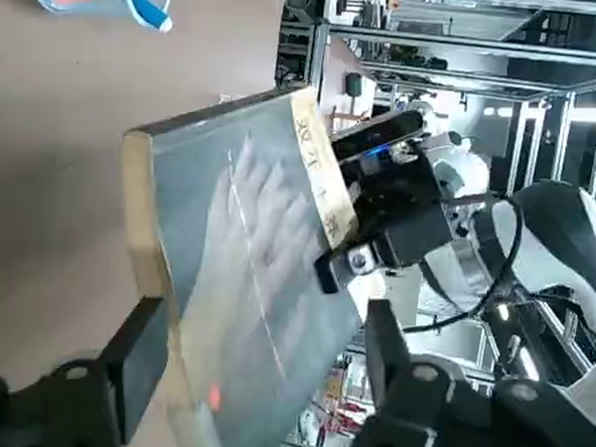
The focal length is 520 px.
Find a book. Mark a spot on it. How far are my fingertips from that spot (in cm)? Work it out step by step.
Where the fingertips would meet: at (269, 319), depth ≈ 15.6 cm
Book: at (234, 187), depth ≈ 22.1 cm
Ahead = object depth - fingertip depth = 22.1 - 15.6 = 6.5 cm
Right of the fingertips ≈ -1.9 cm
Down from the fingertips ≈ -3.5 cm
Straight-line distance = sqrt(ahead^2 + right^2 + down^2) = sqrt(6.5^2 + (-1.9)^2 + (-3.5)^2) = 7.6 cm
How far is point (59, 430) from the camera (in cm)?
8.1
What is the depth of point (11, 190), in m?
0.476
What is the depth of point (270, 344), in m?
0.237
